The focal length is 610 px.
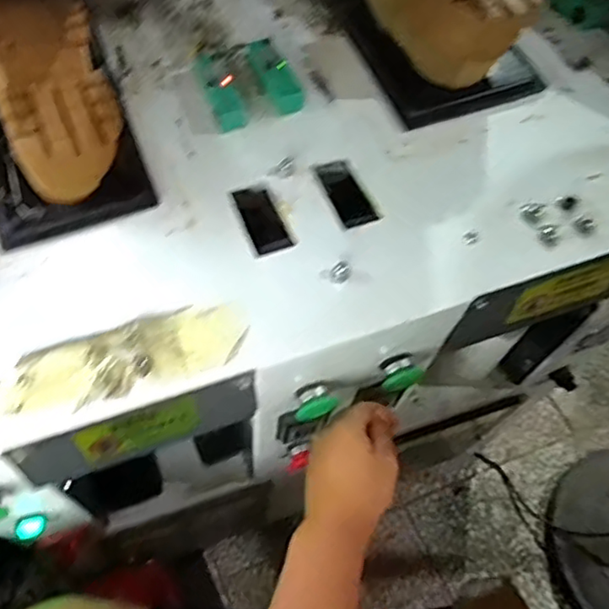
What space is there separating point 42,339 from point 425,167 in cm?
37.6

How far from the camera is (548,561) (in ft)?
4.32

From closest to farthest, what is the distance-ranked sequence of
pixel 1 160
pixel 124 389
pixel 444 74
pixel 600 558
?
1. pixel 124 389
2. pixel 1 160
3. pixel 444 74
4. pixel 600 558

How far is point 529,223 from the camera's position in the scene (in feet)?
1.88

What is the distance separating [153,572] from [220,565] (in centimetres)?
31.5

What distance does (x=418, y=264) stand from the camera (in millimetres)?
546

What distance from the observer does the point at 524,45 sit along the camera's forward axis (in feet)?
2.23

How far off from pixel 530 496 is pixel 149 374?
1143 millimetres

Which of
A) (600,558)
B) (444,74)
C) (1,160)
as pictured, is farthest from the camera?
(600,558)

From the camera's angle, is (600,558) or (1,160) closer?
(1,160)

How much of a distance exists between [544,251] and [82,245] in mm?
396

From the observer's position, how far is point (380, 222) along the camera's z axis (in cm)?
56.2

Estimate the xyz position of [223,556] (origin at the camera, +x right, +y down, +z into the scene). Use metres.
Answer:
(-0.174, 0.527, 1.270)

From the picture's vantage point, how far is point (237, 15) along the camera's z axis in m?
0.69

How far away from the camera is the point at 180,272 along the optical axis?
51.5cm

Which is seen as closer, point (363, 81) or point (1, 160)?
point (1, 160)

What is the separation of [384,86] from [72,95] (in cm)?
30.9

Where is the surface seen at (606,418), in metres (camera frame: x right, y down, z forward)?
(0.652, 0.254, 1.503)

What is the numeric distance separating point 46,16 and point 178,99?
14.9 centimetres

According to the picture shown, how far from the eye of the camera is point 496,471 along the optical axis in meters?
1.41

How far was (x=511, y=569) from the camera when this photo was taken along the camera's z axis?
1318 mm

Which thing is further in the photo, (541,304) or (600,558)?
(600,558)

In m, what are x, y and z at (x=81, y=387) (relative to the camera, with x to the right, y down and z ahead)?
(-0.175, 0.065, 0.455)
